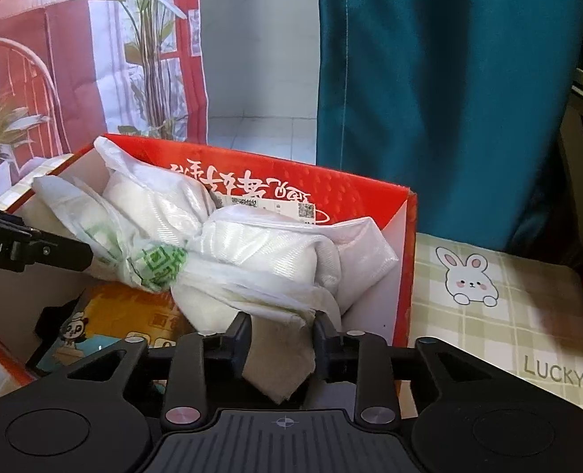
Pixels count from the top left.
### Work out how far the checked cloth @ (x=501, y=312) is from the camera's viewpoint.
I'd estimate 0.301 m.

### I need the actual distance from the checked cloth @ (x=501, y=312) to the spot at (x=366, y=348), not the on-screen one.
The distance is about 0.305 m.

### Work out whether the spot at (x=178, y=152) or the spot at (x=161, y=313) is the more distant one.
The spot at (x=178, y=152).

### ok so the spot at (x=280, y=25) and the spot at (x=159, y=87), which one is further away from the camera in this shot
Looks like the spot at (x=280, y=25).

### What's the 3D distance the spot at (x=280, y=25) to the spot at (x=178, y=152)?
1.679 m or so.

### What distance separates the spot at (x=366, y=348) from the camera?
That's 0.085 m.

### how far away is the spot at (x=161, y=313) from the spot at (x=159, y=87)
Around 0.752 m, point to point.

### How far is the spot at (x=240, y=289) located from the spot at (x=270, y=50)?
The distance is about 1.860 m.

